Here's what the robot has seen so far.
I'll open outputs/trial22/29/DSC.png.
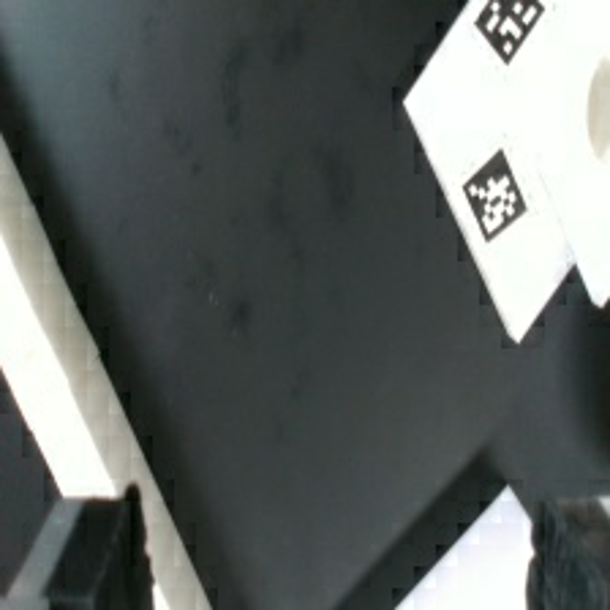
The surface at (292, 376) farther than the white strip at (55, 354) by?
Roughly 3.3 cm.

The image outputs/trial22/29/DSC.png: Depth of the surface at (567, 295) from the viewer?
It's roughly 21.8 cm from the lens.

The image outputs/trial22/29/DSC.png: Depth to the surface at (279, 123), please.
Depth: 20.6 cm.

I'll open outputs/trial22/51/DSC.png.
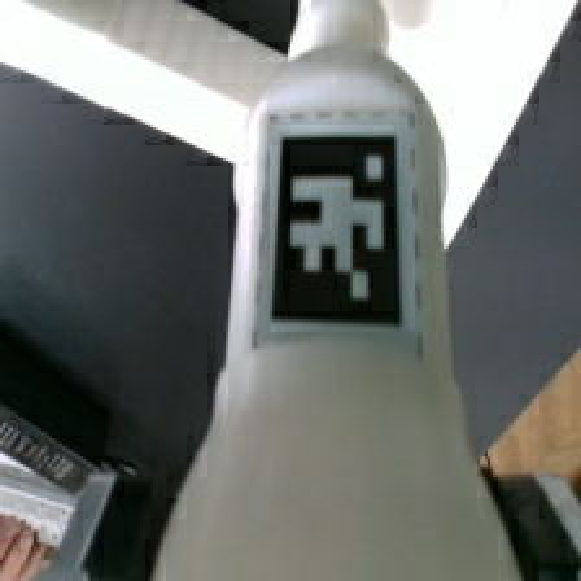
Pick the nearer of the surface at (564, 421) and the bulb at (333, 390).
It's the bulb at (333, 390).

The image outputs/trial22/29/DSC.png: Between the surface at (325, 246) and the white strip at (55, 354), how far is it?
approx 12.3 cm

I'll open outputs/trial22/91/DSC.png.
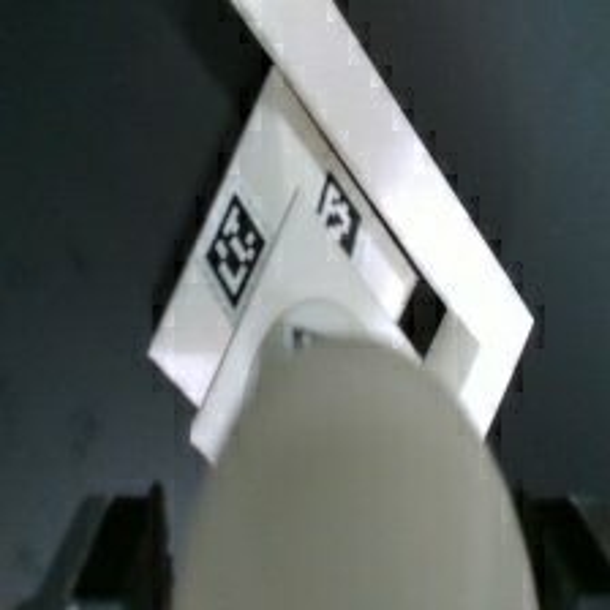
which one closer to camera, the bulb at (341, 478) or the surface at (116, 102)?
The closer one is the bulb at (341, 478).

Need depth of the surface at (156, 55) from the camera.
17.4 cm, roughly.

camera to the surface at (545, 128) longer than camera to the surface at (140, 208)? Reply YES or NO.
YES

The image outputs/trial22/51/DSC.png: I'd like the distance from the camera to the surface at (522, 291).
Depth: 27.6 cm.

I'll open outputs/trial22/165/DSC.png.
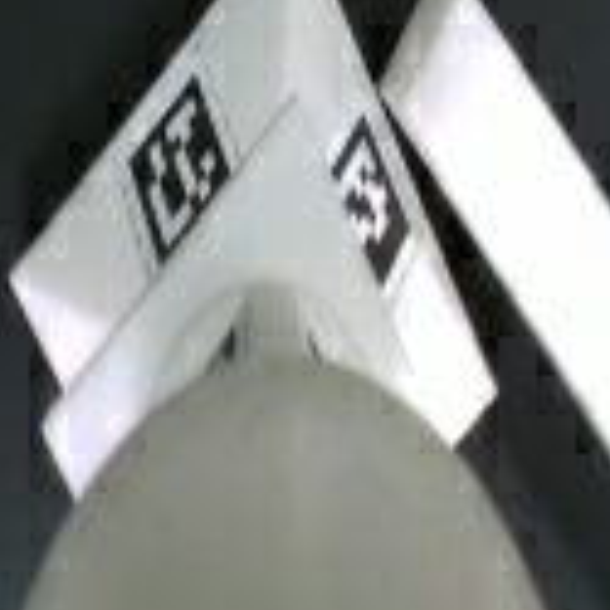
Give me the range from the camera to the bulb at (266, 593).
It's roughly 7.5 cm from the lens.

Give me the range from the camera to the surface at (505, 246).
Estimated at 17.0 cm.

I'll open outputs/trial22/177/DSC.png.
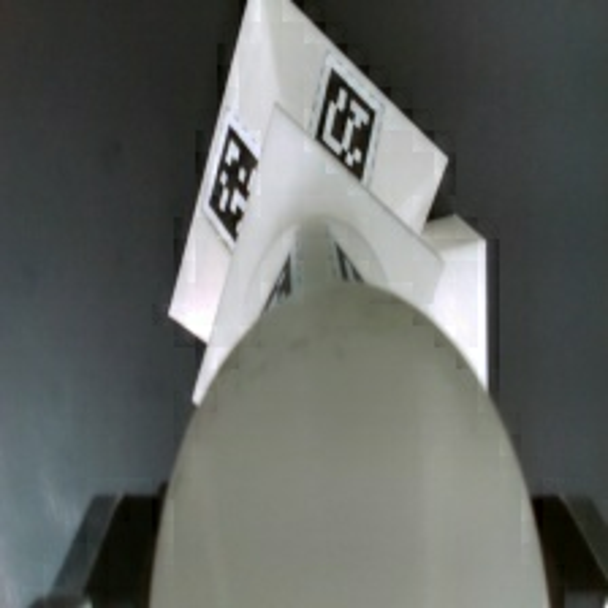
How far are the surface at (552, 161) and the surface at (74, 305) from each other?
21.6 cm or so.

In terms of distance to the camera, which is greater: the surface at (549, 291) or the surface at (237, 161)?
The surface at (549, 291) is the farther one.

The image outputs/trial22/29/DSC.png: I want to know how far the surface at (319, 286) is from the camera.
Its depth is about 21.4 cm.

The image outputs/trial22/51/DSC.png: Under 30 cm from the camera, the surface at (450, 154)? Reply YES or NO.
YES

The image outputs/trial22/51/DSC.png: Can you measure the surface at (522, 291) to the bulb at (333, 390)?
The distance is about 25.7 cm.

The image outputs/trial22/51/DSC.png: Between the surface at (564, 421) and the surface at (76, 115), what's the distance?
About 199.5 cm, straight-line.

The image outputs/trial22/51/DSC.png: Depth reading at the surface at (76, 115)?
Its depth is about 22.6 cm.

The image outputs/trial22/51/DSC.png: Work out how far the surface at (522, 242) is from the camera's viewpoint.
About 25.5 cm.

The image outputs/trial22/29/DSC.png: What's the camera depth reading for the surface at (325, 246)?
Somewhere near 21.2 cm.

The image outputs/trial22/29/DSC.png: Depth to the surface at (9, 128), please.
Close to 20.3 cm.

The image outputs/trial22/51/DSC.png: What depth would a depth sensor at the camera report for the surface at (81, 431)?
I'd say 35.2 cm.

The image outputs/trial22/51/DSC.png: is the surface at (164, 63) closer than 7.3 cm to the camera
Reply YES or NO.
NO

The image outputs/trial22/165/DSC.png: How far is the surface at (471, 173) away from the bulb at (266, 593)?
Roughly 10.5 cm in a straight line.

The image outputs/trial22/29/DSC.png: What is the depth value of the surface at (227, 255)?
It's 21.1 cm away.

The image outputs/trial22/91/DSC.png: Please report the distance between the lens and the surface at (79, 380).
Somewhere near 18.8 cm.

